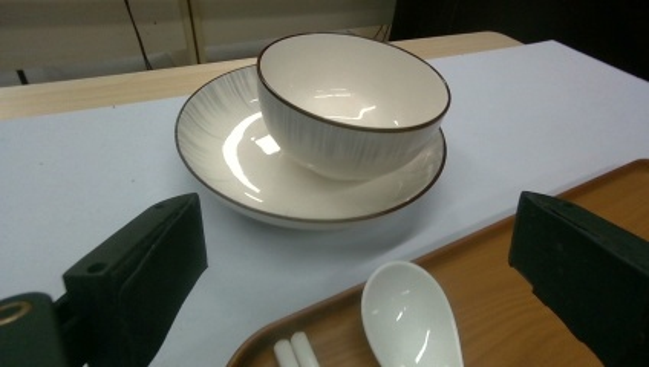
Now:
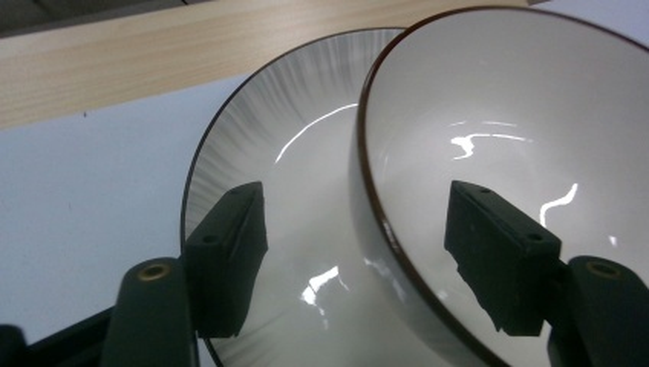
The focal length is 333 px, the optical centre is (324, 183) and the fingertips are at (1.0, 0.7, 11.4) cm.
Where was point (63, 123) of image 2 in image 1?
[100, 109]
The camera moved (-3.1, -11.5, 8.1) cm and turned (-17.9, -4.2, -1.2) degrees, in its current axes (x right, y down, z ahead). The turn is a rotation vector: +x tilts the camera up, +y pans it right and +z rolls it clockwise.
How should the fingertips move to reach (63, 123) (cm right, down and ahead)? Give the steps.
In image 1: (100, 109)
Lens distortion: small
Corrected for the turn = (100, 109) rotated by (17.9, 4.2, 1.2) degrees = (111, -11)
Shift in y = -11 - 123 = -134 px
Pixels from centre = -11 - 183 = -194 px
Depth = (focal length * move down - pixels from centre * move ahead) / shift = (333 * (-11.5) - (-194) * 8.1) / (-134) = (-3829.5 - (-1571.4)) / (-134) = -2258.1 / (-134) = 16.9 cm
Right of the camera: about -13.4 cm
Down from the camera: about -3.1 cm
From the fingertips = (right, down, depth) - fingertips = (-13.4, -3.1, 16.9) - (1.0, 0.7, 11.4) = (-14.4, -3.8, 5.5) cm
Is that point where the fingertips would close? no
